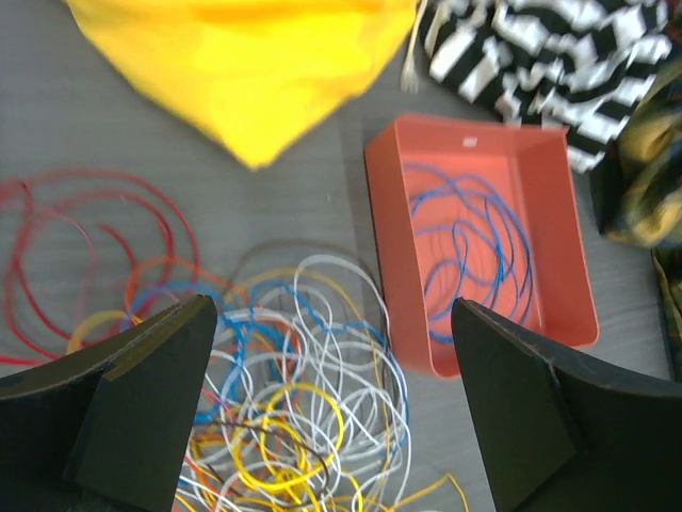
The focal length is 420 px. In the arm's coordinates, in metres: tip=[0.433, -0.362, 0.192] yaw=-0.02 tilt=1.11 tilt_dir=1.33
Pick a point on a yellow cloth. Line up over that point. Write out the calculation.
Yellow cloth: pixel (254, 72)
Where the gripper would land: (239, 323)
Error right in the picture ≈ -0.007 m (as if seen from straight overhead; perspective puts the point's pixel right of the landing spot)
Error up in the picture ≈ 0.169 m
Picture right, in the arm's axes = (cos(yaw), sin(yaw)) = (cos(-0.02), sin(-0.02)) = (1.000, -0.020)
Picture up, in the arm's axes = (-sin(yaw), cos(yaw)) = (0.020, 1.000)
Move = error right * picture right + error up * picture up = -0.007 * (1.000, -0.020) + 0.169 * (0.020, 1.000) = (-0.004, 0.169) m
Goal = tip + move = (0.433, -0.362) + (-0.004, 0.169) = (0.429, -0.193) m
Length of the move = sqrt((-0.004)^2 + 0.169^2) = 0.169 m
Already lined up (within 0.02 m)? 0.169 >= 0.02, so no
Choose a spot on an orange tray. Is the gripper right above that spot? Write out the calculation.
Orange tray: pixel (522, 160)
Where the gripper would land: (239, 323)
Error right in the picture ≈ 0.278 m
Error up in the picture ≈ 0.169 m
Picture right, in the arm's axes = (cos(yaw), sin(yaw)) = (cos(-0.02), sin(-0.02)) = (1.000, -0.020)
Picture up, in the arm's axes = (-sin(yaw), cos(yaw)) = (0.020, 1.000)
Move = error right * picture right + error up * picture up = 0.278 * (1.000, -0.020) + 0.169 * (0.020, 1.000) = (0.281, 0.163) m
Goal = tip + move = (0.433, -0.362) + (0.281, 0.163) = (0.714, -0.199) m
Length of the move = sqrt(0.281^2 + 0.163^2) = 0.325 m
Lined up (within 0.02 m)? 0.325 >= 0.02, so no
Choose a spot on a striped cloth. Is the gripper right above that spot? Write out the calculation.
Striped cloth: pixel (548, 63)
Where the gripper would land: (239, 323)
Error right in the picture ≈ 0.246 m
Error up in the picture ≈ 0.230 m
Picture right, in the arm's axes = (cos(yaw), sin(yaw)) = (cos(-0.02), sin(-0.02)) = (1.000, -0.020)
Picture up, in the arm's axes = (-sin(yaw), cos(yaw)) = (0.020, 1.000)
Move = error right * picture right + error up * picture up = 0.246 * (1.000, -0.020) + 0.230 * (0.020, 1.000) = (0.251, 0.225) m
Goal = tip + move = (0.433, -0.362) + (0.251, 0.225) = (0.684, -0.137) m
Length of the move = sqrt(0.251^2 + 0.225^2) = 0.337 m
Lined up (within 0.02 m)? 0.337 >= 0.02, so no
